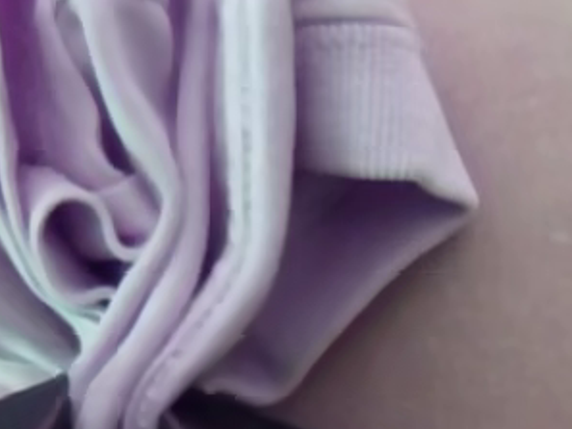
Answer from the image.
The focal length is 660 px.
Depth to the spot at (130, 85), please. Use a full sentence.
The distance from the camera to the spot at (130, 85) comes out to 8.5 cm.
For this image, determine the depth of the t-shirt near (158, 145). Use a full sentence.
Looking through the camera, the t-shirt near (158, 145) is about 8.5 cm away.
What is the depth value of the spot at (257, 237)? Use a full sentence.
The range from the camera to the spot at (257, 237) is 8.0 cm.
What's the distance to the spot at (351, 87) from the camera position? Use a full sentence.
Measured from the camera, the spot at (351, 87) is 8.2 cm away.
